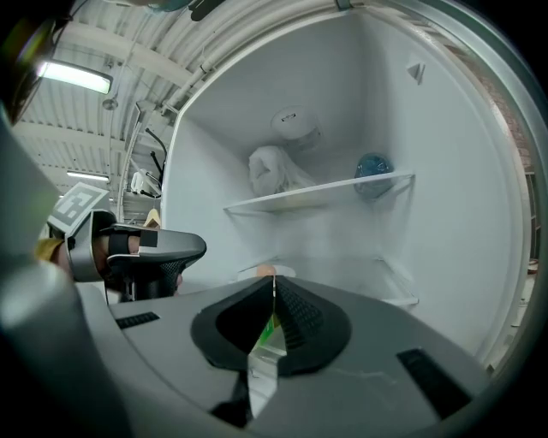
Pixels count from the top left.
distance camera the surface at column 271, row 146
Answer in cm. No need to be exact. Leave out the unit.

36

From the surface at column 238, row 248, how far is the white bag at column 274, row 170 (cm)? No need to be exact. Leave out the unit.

26

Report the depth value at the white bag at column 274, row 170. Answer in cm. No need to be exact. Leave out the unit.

38

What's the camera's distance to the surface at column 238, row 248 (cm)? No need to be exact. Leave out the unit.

37

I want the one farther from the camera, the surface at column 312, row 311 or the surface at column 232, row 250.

surface at column 232, row 250

